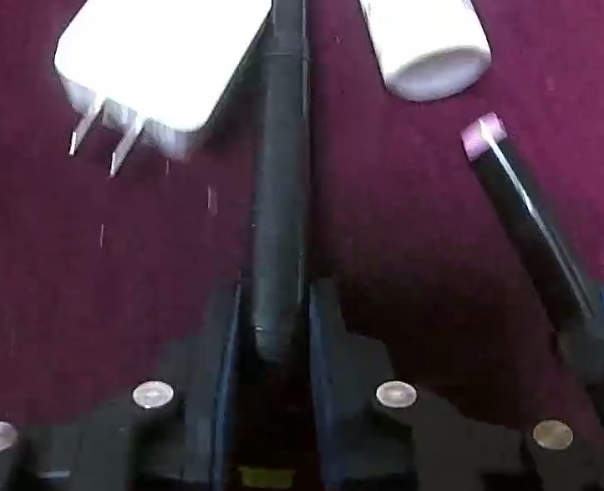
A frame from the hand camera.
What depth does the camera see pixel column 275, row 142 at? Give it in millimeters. Around 129 millimeters.
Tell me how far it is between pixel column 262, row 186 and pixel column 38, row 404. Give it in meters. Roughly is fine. Around 0.08 meters.
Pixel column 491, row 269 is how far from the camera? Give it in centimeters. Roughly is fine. Around 15 centimeters.
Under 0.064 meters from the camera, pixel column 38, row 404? No.
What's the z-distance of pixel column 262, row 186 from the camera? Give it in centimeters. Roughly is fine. Around 13 centimeters.
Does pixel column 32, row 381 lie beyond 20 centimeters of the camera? No.
